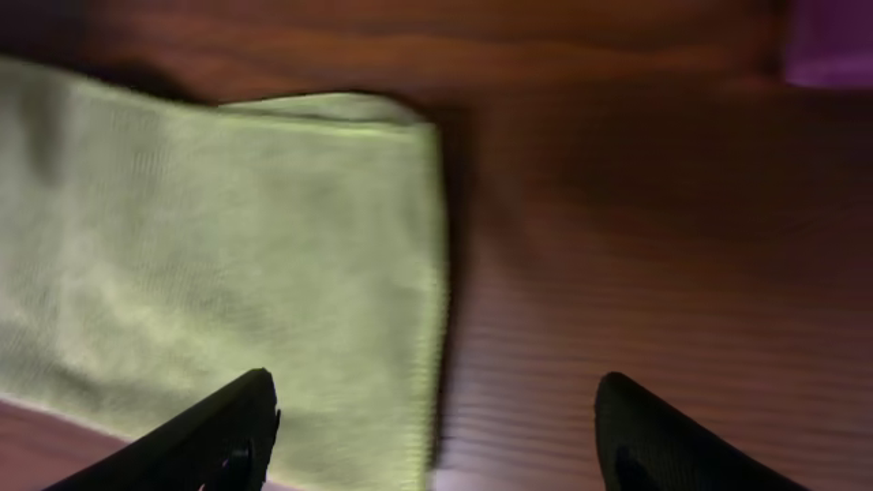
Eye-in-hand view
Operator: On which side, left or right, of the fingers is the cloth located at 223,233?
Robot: left
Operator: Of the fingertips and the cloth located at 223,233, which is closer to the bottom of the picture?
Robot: the fingertips
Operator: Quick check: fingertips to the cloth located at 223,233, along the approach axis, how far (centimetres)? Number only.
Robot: 9.9
